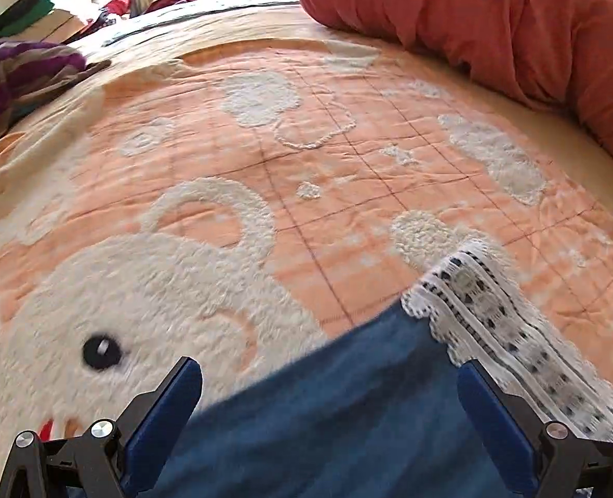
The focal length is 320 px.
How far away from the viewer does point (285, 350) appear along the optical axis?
0.164m

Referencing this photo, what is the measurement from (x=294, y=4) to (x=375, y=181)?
92.5 cm

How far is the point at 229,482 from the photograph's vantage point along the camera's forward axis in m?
0.107

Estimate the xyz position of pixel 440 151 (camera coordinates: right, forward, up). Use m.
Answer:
(0.127, 0.278, 0.096)

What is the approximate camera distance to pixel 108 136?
0.989 feet

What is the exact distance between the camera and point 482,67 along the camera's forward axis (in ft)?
1.258

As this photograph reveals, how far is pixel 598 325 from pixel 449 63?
484mm

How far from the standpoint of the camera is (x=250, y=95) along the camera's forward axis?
342 millimetres

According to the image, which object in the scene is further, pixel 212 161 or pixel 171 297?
pixel 212 161

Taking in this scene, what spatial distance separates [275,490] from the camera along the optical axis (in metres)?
0.107

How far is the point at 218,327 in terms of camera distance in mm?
171

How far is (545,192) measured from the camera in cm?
24.7

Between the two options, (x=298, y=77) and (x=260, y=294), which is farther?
(x=298, y=77)

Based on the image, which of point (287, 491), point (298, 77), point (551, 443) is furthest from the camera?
point (298, 77)

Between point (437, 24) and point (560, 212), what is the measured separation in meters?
0.369

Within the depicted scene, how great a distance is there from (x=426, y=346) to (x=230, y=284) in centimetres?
11.8

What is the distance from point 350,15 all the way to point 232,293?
0.589 metres

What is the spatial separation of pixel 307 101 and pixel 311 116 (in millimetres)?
38

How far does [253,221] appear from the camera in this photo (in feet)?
0.726

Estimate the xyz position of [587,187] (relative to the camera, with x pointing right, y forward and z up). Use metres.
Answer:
(0.320, 0.255, 0.079)

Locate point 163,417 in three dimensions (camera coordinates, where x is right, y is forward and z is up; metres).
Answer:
(-0.043, 0.077, -0.048)

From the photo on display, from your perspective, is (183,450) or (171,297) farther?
(171,297)

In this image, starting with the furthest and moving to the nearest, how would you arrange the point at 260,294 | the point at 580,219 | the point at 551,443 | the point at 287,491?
the point at 580,219 → the point at 260,294 → the point at 287,491 → the point at 551,443
